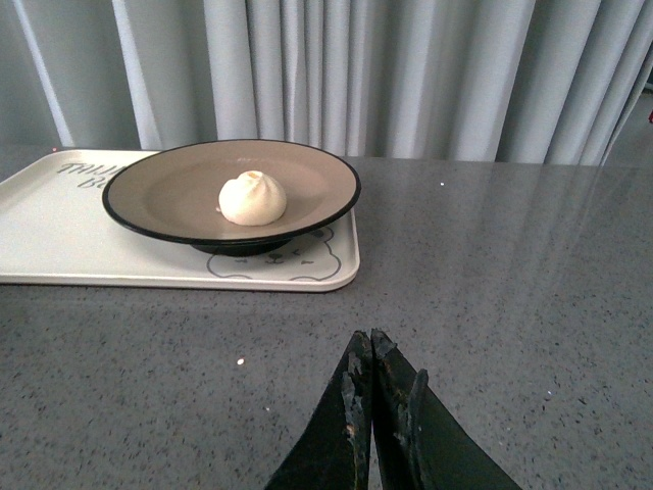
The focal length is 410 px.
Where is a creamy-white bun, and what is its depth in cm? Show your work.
Location: (253, 199)
Edge pixels: (218, 198), (286, 198)
Size in pixels = 286 - 218 = 68 px
Real size ≈ 6.0 cm
Depth = focal length * real size / size in pixels = 410 * 6.0 / 68 = 36.2 cm
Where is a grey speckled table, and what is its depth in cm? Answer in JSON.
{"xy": [510, 265], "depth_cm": 36.5}
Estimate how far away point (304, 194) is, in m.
0.415
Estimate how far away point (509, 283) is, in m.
0.342
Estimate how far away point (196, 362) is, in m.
0.257
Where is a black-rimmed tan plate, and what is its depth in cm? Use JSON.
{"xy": [164, 195], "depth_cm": 39.4}
